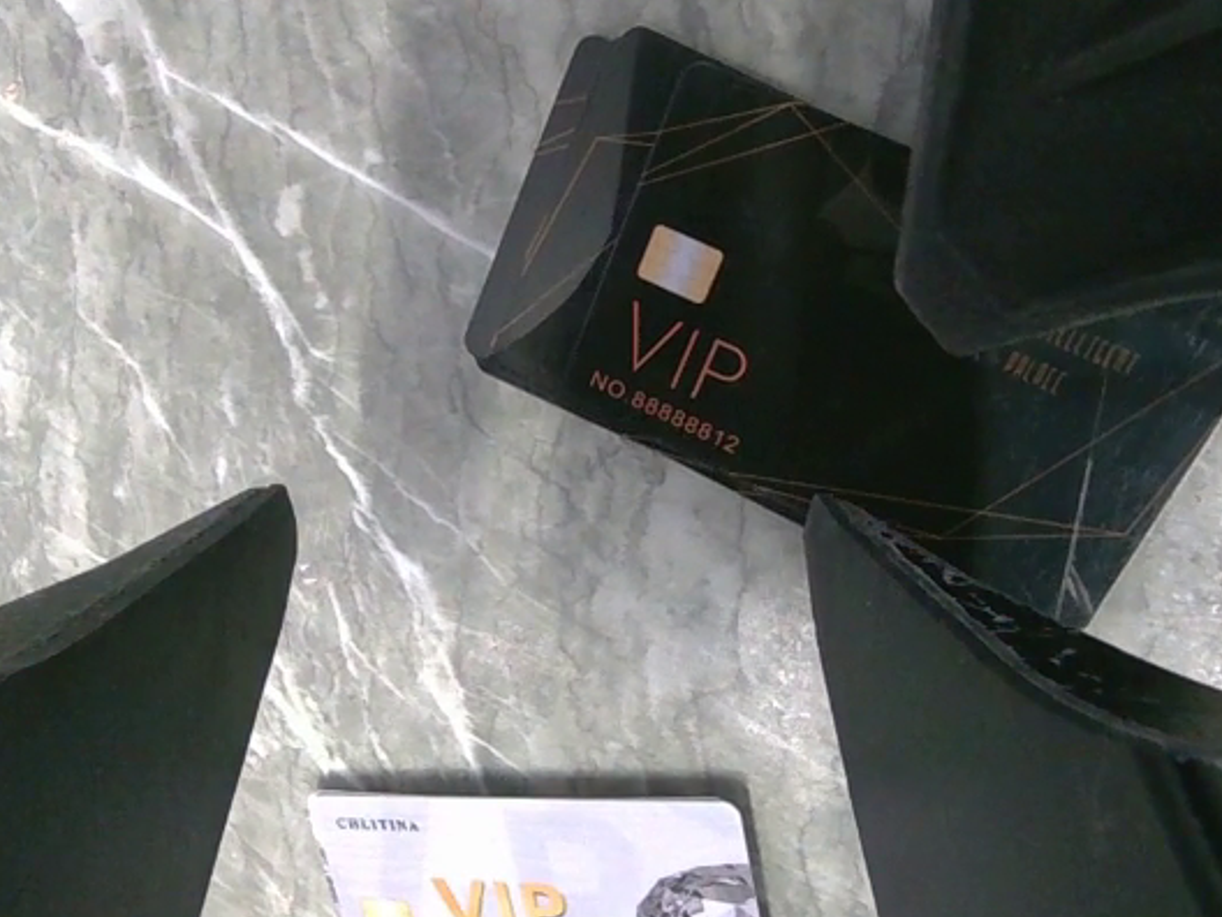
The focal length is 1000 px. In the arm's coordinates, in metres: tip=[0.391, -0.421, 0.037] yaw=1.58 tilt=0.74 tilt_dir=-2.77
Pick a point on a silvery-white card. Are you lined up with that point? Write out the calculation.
Silvery-white card: at (464, 871)
Going straight down, the gripper lands at: (584, 481)
Error right in the image ≈ -0.024 m
Error up in the image ≈ -0.080 m
Image right, in the arm's axes = (cos(yaw), sin(yaw)) = (cos(1.58), sin(1.58)) = (-0.009, 1.000)
Image up, in the arm's axes = (-sin(yaw), cos(yaw)) = (-1.000, -0.009)
Move = error right × image right + error up × image up = -0.024 × (-0.009, 1.000) + (-0.080) × (-1.000, -0.009) = (0.080, -0.023) m
Target = tip + move = (0.391, -0.421) + (0.080, -0.023) = (0.471, -0.444) m
Distance to move = √(0.080² + (-0.023)²) = 0.083 m
Lined up (within 0.02 m)? 0.083 ≥ 0.02, so no
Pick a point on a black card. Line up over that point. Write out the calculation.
Black card: at (695, 311)
Going straight down, the gripper lands at: (584, 481)
Error right in the image ≈ 0.018 m
Error up in the image ≈ 0.030 m
Image right, in the arm's axes = (cos(yaw), sin(yaw)) = (cos(1.58), sin(1.58)) = (-0.009, 1.000)
Image up, in the arm's axes = (-sin(yaw), cos(yaw)) = (-1.000, -0.009)
Move = error right × image right + error up × image up = 0.018 × (-0.009, 1.000) + 0.030 × (-1.000, -0.009) = (-0.030, 0.018) m
Target = tip + move = (0.391, -0.421) + (-0.030, 0.018) = (0.361, -0.403) m
Distance to move = √((-0.030)² + 0.018²) = 0.035 m
Already lined up (within 0.02 m)? 0.035 ≥ 0.02, so no
